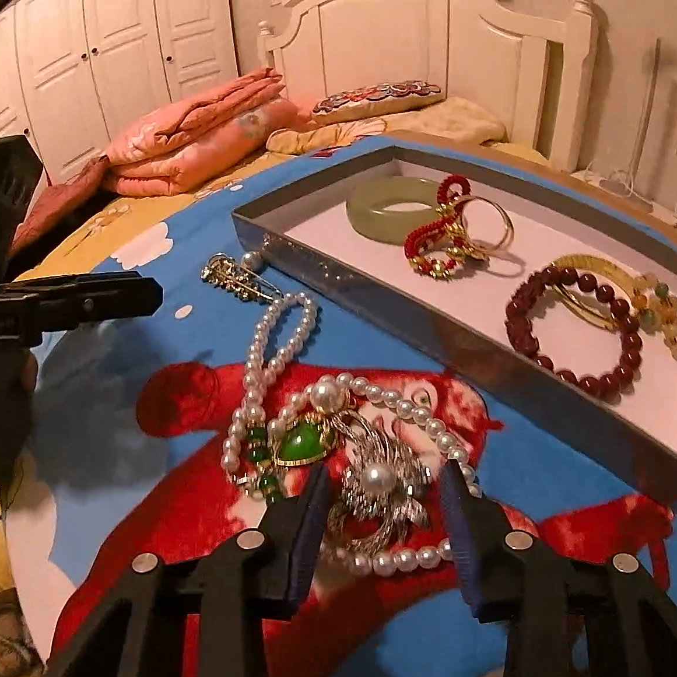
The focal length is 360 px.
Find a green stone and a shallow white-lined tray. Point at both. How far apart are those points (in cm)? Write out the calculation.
Green stone: pixel (301, 443), depth ≈ 13.4 cm
Shallow white-lined tray: pixel (670, 396), depth ≈ 14.2 cm
Gap in the image plane ≈ 17.9 cm
Depth gap = 14.2 - 13.4 = 0.8 cm
Distance = √(gap in the image plane² + depth gap²) = √(17.9² + 0.8²) = 17.9 cm
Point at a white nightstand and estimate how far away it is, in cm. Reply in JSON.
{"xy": [664, 214], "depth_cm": 61.2}
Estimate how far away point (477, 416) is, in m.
0.14
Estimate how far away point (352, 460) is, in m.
0.13
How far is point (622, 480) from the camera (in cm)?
12.1
